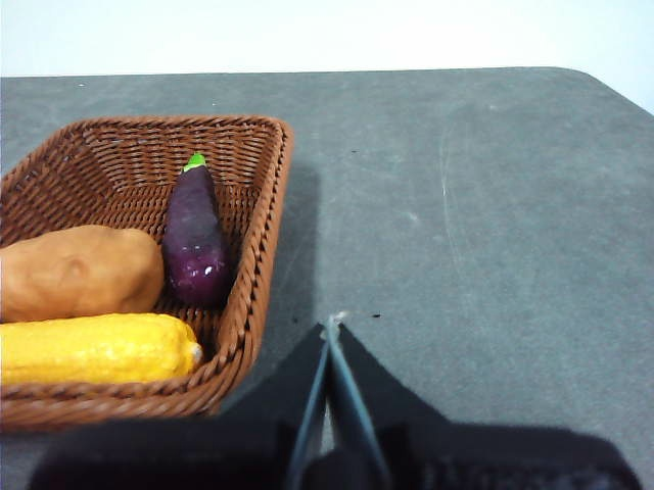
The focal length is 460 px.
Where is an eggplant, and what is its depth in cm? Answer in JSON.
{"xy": [194, 245], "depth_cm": 27.1}
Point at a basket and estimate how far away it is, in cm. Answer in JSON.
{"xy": [105, 170], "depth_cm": 39.3}
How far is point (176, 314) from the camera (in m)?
0.28
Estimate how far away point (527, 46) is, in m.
0.69
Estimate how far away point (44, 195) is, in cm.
33.2
